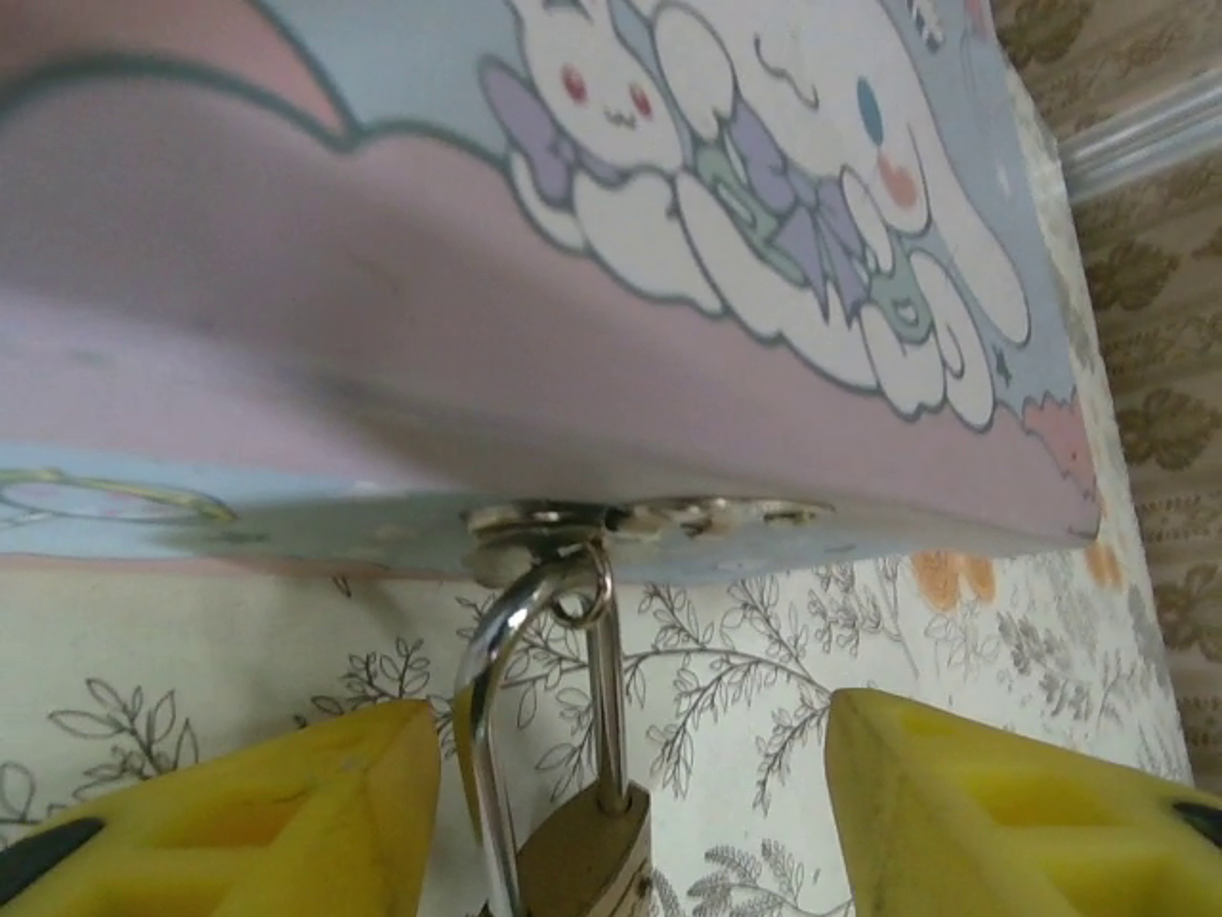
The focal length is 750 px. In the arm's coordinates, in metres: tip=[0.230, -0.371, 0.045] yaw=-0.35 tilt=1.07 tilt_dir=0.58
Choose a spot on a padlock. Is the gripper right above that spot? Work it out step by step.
Padlock: pixel (585, 856)
Spot straight below the gripper: (610, 731)
Offset right in the image ≈ 0.002 m
Offset up in the image ≈ -0.015 m
Image right, in the arm's axes = (cos(yaw), sin(yaw)) = (cos(-0.35), sin(-0.35)) = (0.939, -0.343)
Image up, in the arm's axes = (-sin(yaw), cos(yaw)) = (0.343, 0.939)
Move = offset right × image right + offset up × image up = 0.002 × (0.939, -0.343) + (-0.015) × (0.343, 0.939) = (-0.003, -0.015) m
New position = tip + move = (0.230, -0.371) + (-0.003, -0.015) = (0.227, -0.386) m
Distance to move = √((-0.003)² + (-0.015)²) = 0.015 m
Lined up (within 0.02 m)? 0.015 < 0.02, so yes
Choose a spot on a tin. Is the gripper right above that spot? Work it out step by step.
Tin: pixel (573, 363)
Spot straight below the gripper: (610, 731)
Offset right in the image ≈ -0.051 m
Offset up in the image ≈ 0.020 m
Image right, in the arm's axes = (cos(yaw), sin(yaw)) = (cos(-0.35), sin(-0.35)) = (0.939, -0.343)
Image up, in the arm's axes = (-sin(yaw), cos(yaw)) = (0.343, 0.939)
Move = offset right × image right + offset up × image up = -0.051 × (0.939, -0.343) + 0.020 × (0.343, 0.939) = (-0.041, 0.036) m
New position = tip + move = (0.230, -0.371) + (-0.041, 0.036) = (0.189, -0.335) m
Distance to move = √((-0.041)² + 0.036²) = 0.055 m
Lined up (within 0.02 m)? 0.055 ≥ 0.02, so no
